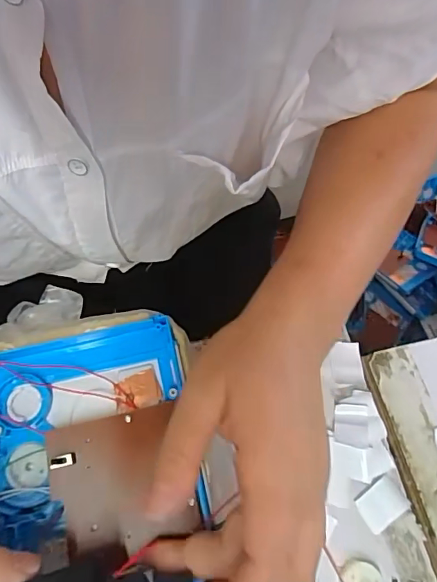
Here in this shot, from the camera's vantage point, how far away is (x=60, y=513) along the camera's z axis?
0.258m

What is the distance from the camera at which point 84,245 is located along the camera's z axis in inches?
11.38

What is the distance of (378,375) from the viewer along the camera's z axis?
309mm

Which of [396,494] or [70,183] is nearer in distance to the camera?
[70,183]

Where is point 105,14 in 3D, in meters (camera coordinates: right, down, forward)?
(-0.050, -0.121, 0.192)

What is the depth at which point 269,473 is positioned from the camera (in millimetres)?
203

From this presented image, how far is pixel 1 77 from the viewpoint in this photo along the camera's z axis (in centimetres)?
20.3

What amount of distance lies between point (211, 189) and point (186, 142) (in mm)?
54

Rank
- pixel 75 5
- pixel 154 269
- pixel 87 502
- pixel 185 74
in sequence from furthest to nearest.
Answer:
pixel 154 269 > pixel 87 502 > pixel 185 74 > pixel 75 5

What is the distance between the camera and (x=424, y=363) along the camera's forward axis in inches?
12.37

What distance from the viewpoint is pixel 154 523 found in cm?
25.0

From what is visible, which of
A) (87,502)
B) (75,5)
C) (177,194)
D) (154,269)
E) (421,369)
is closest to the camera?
(75,5)

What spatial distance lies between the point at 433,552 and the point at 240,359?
6.68 inches

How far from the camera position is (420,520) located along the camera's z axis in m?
0.292

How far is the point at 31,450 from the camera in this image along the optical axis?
271mm

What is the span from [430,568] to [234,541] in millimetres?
140

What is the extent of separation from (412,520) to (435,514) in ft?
0.051

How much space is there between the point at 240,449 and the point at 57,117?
0.589ft

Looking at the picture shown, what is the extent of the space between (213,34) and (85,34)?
0.061 metres

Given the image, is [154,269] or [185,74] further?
[154,269]

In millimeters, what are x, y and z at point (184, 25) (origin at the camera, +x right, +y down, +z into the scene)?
(-16, -122, 204)

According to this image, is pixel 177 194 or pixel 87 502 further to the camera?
pixel 177 194

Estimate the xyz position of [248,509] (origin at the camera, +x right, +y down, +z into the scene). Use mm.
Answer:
(11, 87, 200)
